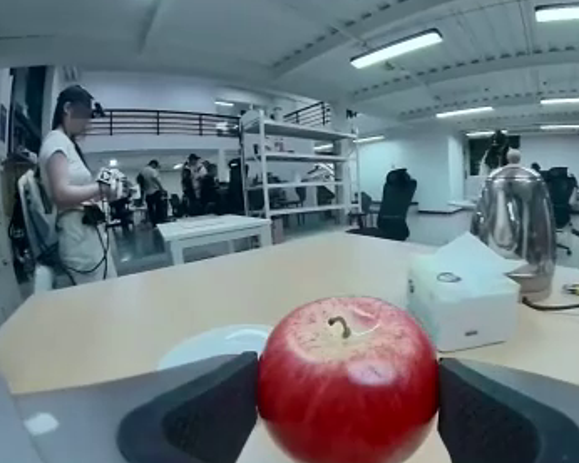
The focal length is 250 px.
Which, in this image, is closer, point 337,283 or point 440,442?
point 440,442

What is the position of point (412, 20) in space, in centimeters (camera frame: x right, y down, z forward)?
(122.1, -237.2, 210.1)

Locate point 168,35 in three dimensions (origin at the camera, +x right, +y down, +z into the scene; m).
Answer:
(-1.522, -2.249, 2.527)

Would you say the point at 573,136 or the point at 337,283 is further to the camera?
the point at 573,136

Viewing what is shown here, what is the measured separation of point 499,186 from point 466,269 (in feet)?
0.625

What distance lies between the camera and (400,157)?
4984mm

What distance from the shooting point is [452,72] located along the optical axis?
3.075 metres

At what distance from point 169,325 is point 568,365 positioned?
511 millimetres

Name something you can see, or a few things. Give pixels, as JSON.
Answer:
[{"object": "person", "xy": [72, 203]}]

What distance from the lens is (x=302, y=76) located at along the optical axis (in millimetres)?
3872

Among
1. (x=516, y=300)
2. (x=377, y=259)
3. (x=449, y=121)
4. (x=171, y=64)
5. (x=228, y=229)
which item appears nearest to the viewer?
(x=516, y=300)

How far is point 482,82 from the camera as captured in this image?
3.226 m

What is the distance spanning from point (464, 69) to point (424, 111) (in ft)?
5.076

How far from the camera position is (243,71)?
3.419 m

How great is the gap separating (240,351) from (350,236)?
2.242 ft

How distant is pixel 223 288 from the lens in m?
0.508

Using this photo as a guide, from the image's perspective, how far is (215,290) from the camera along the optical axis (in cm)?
50.4

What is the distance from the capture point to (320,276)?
0.514m
